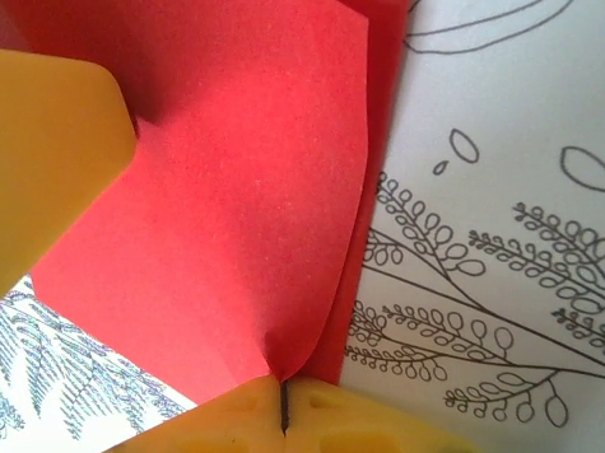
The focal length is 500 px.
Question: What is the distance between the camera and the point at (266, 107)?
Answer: Approximately 70mm

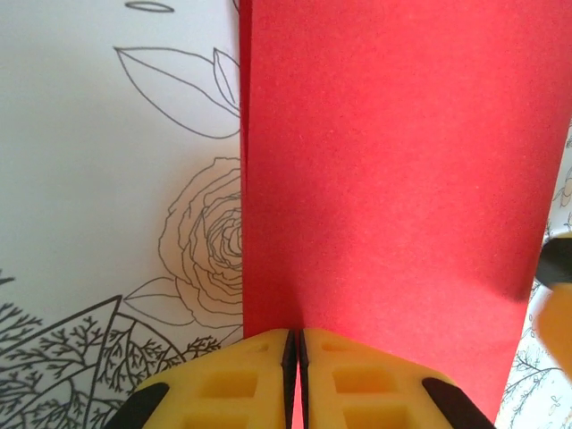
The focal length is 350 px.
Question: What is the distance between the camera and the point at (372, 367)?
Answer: Approximately 69mm

